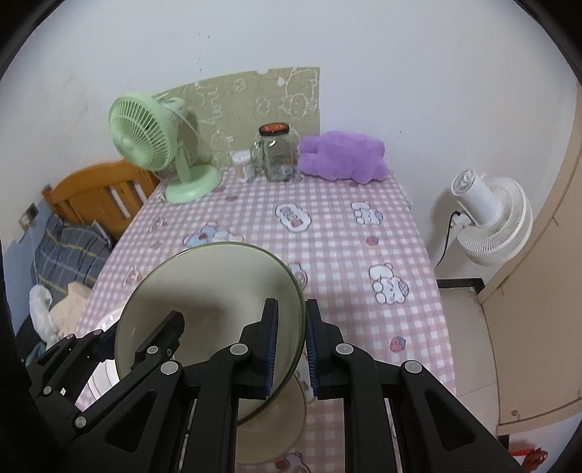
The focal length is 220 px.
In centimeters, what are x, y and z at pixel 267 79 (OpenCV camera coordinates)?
(-5.2, -41.5, 43.1)

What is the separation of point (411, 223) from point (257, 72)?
1.653 ft

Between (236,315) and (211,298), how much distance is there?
0.071ft

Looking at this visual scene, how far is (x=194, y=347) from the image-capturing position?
0.144m

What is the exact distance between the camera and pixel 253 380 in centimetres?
6.6

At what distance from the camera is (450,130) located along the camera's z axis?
0.450 m

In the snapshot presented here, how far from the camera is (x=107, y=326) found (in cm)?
25.7

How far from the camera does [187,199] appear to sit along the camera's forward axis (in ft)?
1.720

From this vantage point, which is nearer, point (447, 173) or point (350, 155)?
point (350, 155)

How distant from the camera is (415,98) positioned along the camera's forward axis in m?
0.411

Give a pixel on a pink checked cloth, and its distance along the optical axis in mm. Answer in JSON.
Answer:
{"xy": [346, 255], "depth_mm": 380}

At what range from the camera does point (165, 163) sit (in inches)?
16.77

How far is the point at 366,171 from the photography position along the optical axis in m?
0.492

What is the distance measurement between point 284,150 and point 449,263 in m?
0.975

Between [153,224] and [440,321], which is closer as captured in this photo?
[440,321]

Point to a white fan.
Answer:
(491, 218)

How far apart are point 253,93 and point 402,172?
48.0 centimetres

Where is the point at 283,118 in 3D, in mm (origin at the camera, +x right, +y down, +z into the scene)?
(-16, -340, 513)

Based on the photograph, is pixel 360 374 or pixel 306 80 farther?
pixel 306 80
